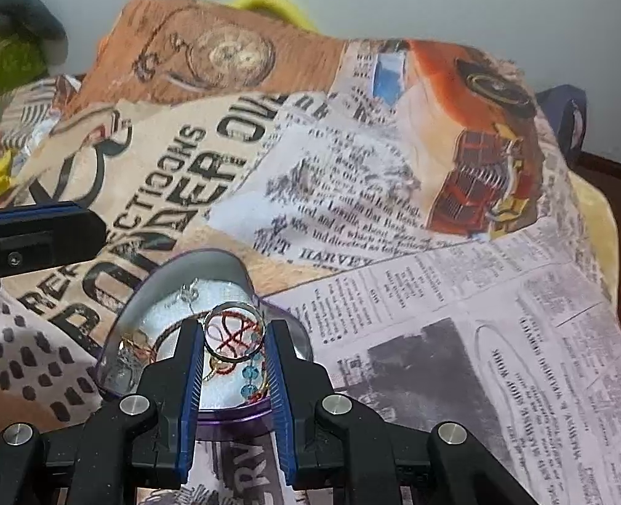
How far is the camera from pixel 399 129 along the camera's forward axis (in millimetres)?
430

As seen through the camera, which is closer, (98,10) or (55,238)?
(55,238)

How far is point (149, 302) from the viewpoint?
0.19 meters

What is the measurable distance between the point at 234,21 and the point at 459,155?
407 mm

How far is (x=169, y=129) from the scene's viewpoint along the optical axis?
0.30 metres

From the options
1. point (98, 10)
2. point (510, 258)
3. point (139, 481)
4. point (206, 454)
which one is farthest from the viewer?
point (98, 10)

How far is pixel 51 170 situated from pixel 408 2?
1.26m

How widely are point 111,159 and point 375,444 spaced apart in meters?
0.29

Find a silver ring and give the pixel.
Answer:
[234,310]

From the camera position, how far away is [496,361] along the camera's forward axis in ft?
0.63

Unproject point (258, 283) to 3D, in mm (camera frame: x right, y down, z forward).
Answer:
(-32, 19, 230)

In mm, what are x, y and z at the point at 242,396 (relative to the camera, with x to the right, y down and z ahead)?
(-27, 63, 156)

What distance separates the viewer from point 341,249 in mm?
252

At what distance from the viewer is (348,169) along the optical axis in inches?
11.50

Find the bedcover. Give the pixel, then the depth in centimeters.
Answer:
(425, 263), 24.1 centimeters

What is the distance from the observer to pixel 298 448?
0.237ft

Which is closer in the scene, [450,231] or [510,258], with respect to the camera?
[510,258]

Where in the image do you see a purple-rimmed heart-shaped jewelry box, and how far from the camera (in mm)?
[216,417], 144 mm

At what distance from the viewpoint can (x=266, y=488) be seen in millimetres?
142

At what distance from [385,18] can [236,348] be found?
1.31 m
